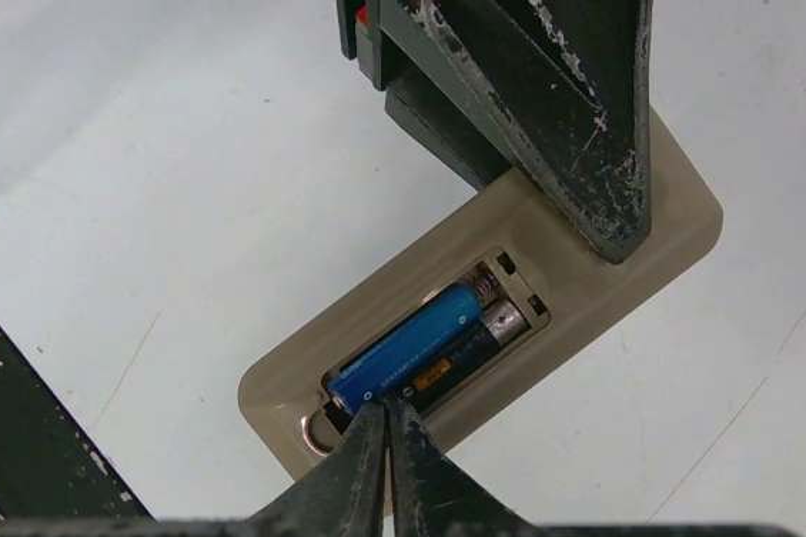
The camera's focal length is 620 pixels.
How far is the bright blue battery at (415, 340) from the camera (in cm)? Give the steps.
Actual size ≈ 4.2 cm
Edges: (337, 402), (474, 295)
Size in pixels = √((474 - 337)² + (402 - 295)²) = 174 px
Depth = focal length × actual size / size in pixels = 620 × 4.2 / 174 = 15.0 cm
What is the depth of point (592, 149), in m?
0.141
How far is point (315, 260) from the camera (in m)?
0.346
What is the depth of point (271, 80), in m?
0.369
